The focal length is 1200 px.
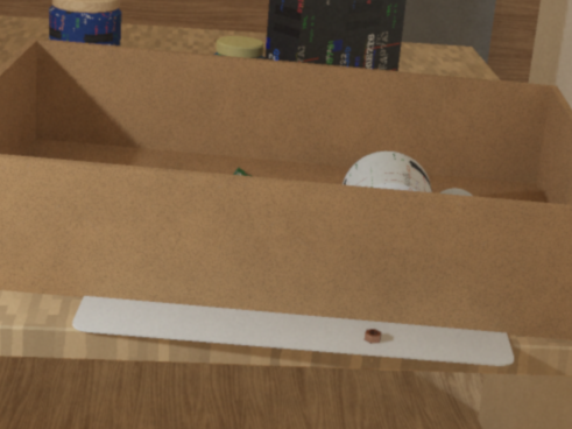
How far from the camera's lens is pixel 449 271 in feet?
3.309

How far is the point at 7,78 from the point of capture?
124.3 centimetres

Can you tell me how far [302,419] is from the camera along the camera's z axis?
2274mm

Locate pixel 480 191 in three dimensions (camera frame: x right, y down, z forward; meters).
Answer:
(0.220, -0.026, 1.349)

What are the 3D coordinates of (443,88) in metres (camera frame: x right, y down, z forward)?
(0.179, -0.143, 1.353)

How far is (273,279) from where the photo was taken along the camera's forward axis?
3.341ft

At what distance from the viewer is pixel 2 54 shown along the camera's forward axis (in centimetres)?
174.4

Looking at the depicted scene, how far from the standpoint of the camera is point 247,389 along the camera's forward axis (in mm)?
2359

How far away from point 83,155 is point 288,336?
0.463m

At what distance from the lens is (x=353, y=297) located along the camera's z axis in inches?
40.21

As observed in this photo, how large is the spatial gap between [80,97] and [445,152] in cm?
42.4

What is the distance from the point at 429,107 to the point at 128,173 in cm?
48.2

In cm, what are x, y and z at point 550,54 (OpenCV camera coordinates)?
(43.6, -26.4, 195.5)

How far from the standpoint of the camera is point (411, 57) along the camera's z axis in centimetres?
192.6

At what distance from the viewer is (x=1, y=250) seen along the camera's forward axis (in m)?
1.019
